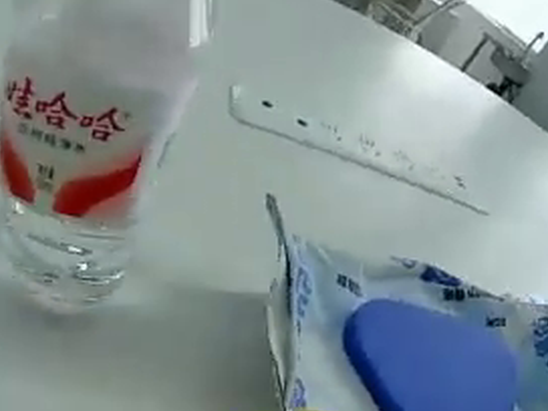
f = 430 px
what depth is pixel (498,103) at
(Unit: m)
0.934 m.
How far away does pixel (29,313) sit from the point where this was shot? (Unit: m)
0.150 m.
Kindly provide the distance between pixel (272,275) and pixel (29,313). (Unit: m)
0.126 m.
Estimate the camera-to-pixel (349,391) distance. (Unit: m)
0.160 m.
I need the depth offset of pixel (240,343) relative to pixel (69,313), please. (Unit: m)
0.029 m.
